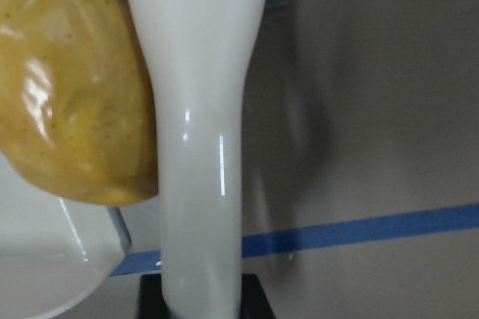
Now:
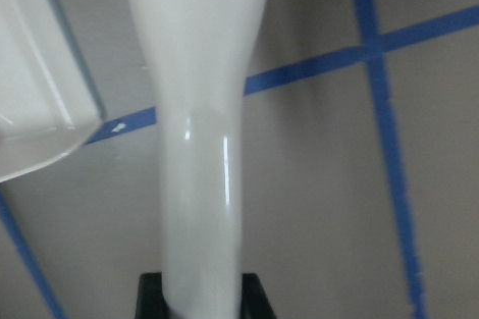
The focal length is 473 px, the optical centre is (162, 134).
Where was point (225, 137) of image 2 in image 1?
moved
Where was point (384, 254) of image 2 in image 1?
out of view
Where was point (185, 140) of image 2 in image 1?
moved
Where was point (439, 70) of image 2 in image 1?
out of view
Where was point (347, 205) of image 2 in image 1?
out of view
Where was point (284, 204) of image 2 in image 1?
out of view
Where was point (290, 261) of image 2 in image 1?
out of view
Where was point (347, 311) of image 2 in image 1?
out of view
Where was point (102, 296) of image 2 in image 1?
out of view
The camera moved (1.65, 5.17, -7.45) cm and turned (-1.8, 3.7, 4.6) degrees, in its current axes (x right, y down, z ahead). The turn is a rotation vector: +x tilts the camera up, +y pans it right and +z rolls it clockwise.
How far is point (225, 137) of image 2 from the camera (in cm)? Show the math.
Same point in image 1: it moved, so can't triangulate
Depth by eye ≈ 13.0 cm
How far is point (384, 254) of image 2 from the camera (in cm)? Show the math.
Same point in image 1: out of view, so can't triangulate
Depth by eye ≈ 29.1 cm
